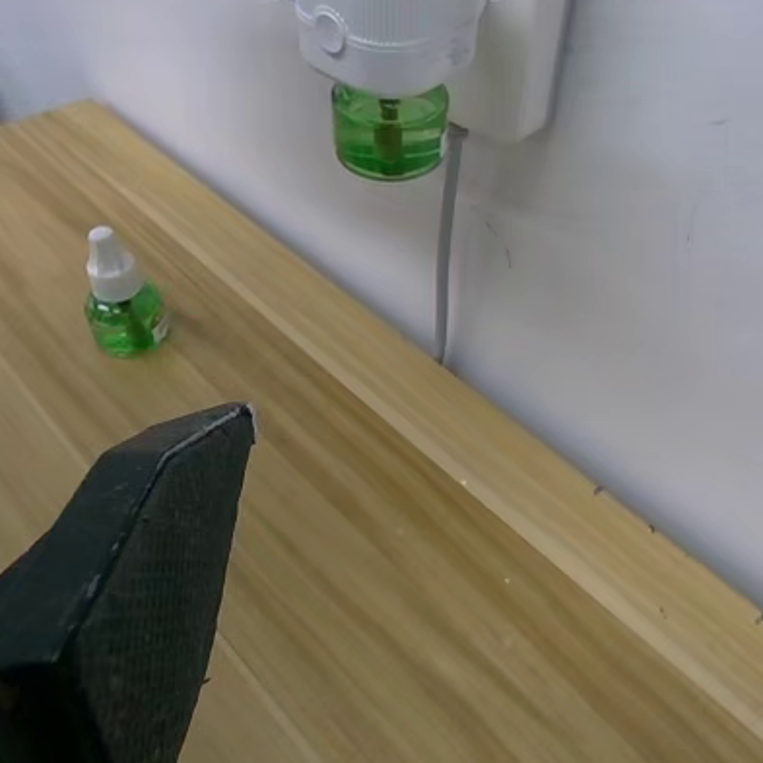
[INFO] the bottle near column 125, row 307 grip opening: 4.0 centimeters
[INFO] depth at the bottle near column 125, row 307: 48.4 centimeters
